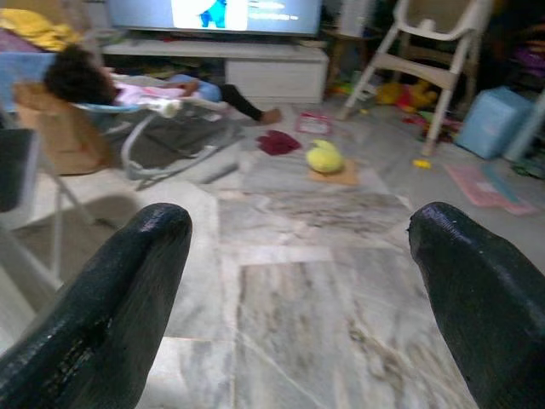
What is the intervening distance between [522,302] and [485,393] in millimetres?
25

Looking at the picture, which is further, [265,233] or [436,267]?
[265,233]

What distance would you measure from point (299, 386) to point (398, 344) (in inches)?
11.94

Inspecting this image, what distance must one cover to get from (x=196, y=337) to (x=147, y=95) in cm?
91.9

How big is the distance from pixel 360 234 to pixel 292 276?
0.329 meters

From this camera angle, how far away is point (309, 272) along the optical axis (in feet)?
3.637

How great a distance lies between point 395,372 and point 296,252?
0.456 metres

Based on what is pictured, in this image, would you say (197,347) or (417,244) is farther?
(197,347)

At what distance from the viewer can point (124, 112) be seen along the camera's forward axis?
47.53 inches

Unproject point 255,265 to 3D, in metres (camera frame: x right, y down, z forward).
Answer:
(-0.052, 0.210, 1.112)

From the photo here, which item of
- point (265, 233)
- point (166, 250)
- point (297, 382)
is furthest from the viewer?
point (265, 233)

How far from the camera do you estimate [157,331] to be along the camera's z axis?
87 mm

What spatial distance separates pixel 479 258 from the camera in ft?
0.234

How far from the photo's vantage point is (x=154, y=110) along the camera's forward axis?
127.6cm

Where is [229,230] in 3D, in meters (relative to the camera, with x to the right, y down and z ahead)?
(-0.151, 0.106, 1.223)

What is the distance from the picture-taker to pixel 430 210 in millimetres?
93

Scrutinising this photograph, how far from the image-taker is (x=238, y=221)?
1.260m

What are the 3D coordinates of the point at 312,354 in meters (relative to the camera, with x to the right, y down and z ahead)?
(0.108, 0.405, 0.905)

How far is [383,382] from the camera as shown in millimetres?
864

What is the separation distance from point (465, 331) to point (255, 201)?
1275 mm

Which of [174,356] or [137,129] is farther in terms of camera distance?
[137,129]

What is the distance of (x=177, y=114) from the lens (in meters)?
1.412

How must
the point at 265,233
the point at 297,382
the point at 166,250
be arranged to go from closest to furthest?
the point at 166,250 < the point at 297,382 < the point at 265,233
